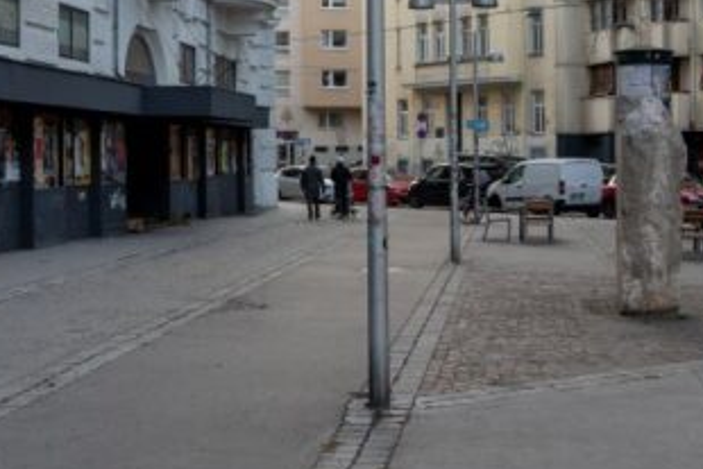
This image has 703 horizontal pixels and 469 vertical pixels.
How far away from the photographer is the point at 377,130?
8.92 meters

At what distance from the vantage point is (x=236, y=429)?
27.6ft

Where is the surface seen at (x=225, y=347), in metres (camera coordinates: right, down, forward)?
(-1.00, 0.92, 11.92)

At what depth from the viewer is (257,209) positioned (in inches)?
1590

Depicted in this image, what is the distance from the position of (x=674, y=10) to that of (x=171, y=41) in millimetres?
28561

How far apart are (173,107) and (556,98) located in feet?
111

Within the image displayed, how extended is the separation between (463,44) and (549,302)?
161 feet

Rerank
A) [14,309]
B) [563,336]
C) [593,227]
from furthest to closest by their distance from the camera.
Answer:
[593,227] > [14,309] > [563,336]

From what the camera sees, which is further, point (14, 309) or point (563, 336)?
point (14, 309)

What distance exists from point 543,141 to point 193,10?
1199 inches

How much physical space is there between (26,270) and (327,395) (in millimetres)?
10677

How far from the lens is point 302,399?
9.42m

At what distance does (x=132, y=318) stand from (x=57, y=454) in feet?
20.5

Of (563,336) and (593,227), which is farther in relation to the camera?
(593,227)

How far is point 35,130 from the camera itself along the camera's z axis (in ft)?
78.1

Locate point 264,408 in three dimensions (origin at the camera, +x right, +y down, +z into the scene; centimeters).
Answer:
(-53, 108, 908)

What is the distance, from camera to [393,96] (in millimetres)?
72002

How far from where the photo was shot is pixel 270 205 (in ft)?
138

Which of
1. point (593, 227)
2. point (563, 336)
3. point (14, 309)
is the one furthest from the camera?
point (593, 227)

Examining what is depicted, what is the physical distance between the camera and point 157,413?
8.92 meters

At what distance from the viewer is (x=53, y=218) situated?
2470 cm

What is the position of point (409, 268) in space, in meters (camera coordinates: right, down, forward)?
(0.84, 0.48, 20.55)
